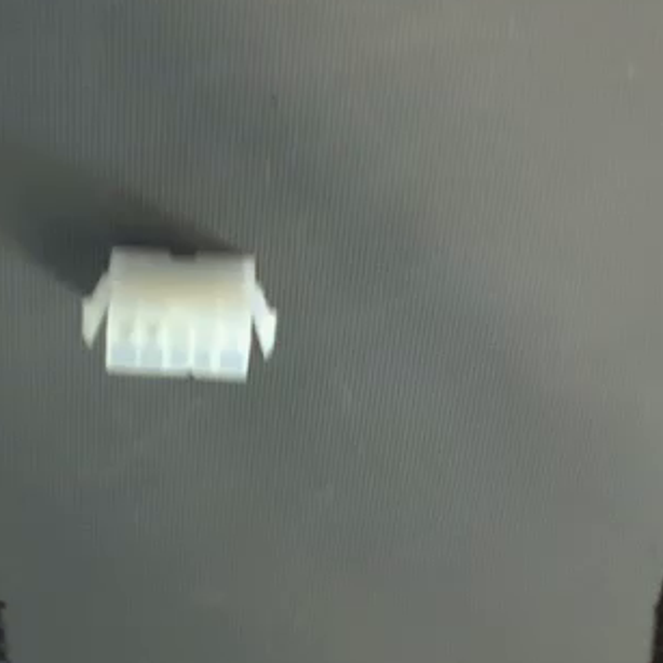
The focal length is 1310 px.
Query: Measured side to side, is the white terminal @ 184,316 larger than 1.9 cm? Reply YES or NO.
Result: YES
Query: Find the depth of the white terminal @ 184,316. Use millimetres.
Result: Maybe 204 mm.
